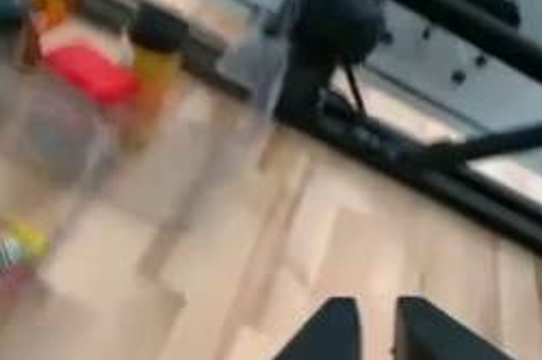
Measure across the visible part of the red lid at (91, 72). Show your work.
Physical span: about 6.2 cm
Endpoints: (57, 50), (129, 98)
Span in pixels = sqrt((129 - 57)^2 + (98 - 50)^2) = 87 px
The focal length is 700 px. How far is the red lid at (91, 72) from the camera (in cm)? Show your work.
Distance = focal length * physical span / span in pixels = 700 * 6.2 / 87 = 49.9 cm
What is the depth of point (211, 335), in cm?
48.8
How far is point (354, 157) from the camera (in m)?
0.742
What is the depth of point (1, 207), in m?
0.488
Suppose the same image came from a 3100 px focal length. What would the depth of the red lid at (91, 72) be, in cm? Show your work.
Distance = focal length * physical span / span in pixels = 3100 * 6.2 / 87 = 220.9 cm
